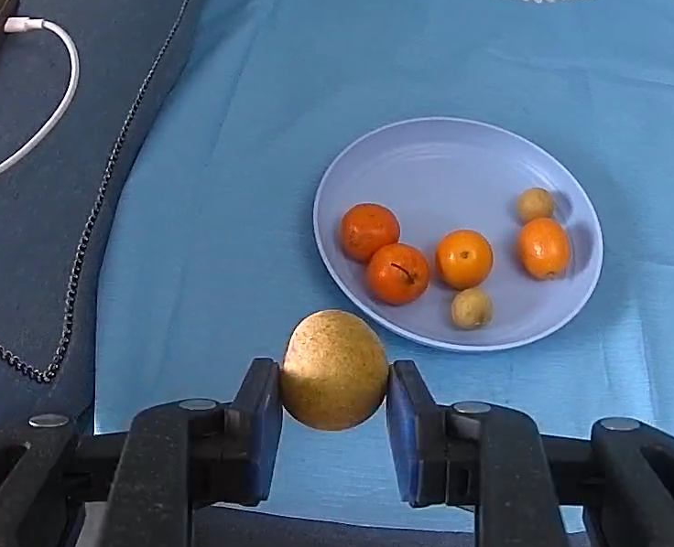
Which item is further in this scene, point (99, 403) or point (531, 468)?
point (99, 403)

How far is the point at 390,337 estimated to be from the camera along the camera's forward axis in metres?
0.42

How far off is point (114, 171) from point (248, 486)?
38.5 centimetres

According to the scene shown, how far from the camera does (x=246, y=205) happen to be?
18.50 inches

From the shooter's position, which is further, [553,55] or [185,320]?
[553,55]

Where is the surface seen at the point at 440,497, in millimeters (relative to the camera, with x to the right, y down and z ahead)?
(17, 36, 105)

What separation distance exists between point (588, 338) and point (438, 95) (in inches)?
9.58

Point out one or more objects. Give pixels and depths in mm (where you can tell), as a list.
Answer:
- yellow-brown round fruit (334,371): 135 mm
- blue sofa armrest (9,113): 327 mm
- pale blue plate (430,159): 494 mm
- white charging cable (9,159)

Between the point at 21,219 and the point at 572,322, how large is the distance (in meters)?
0.34

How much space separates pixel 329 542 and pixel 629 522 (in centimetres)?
30.5

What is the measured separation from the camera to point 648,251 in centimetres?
46.3

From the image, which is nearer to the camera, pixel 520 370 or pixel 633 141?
pixel 520 370

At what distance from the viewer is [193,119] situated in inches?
19.64

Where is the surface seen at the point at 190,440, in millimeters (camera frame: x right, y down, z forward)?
(-22, 25, 97)

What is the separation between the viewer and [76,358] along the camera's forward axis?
1.191 ft

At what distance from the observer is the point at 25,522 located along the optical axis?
70 millimetres

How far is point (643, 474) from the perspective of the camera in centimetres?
8.3

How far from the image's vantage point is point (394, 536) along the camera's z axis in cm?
35.7
